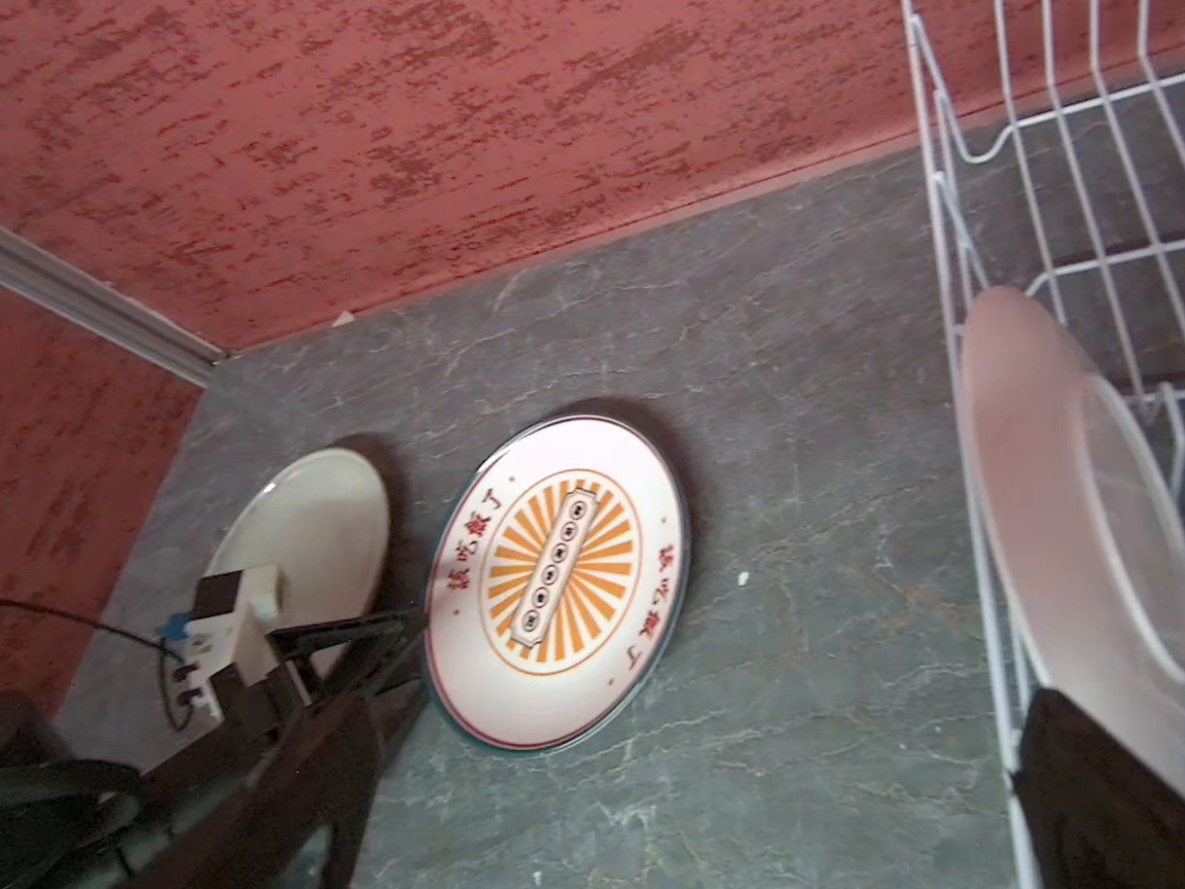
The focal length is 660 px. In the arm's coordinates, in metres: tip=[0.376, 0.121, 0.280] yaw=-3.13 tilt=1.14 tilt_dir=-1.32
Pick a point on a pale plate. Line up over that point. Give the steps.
Pale plate: at (1070, 502)
Spot straight below the gripper: (951, 817)
Offset right in the picture: about 0.070 m
Offset up in the picture: about 0.068 m
Picture right, in the arm's axes = (cos(yaw), sin(yaw)) = (cos(-3.13), sin(-3.13)) = (-1.000, -0.012)
Picture up, in the arm's axes = (-sin(yaw), cos(yaw)) = (0.012, -1.000)
Move = offset right * picture right + offset up * picture up = 0.070 * (-1.000, -0.012) + 0.068 * (0.012, -1.000) = (-0.069, -0.069) m
Target = tip + move = (0.376, 0.121) + (-0.069, -0.069) = (0.307, 0.052) m
Length of the move = sqrt((-0.069)^2 + (-0.069)^2) = 0.098 m
Already lined up (within 0.02 m)? 0.098 >= 0.02, so no
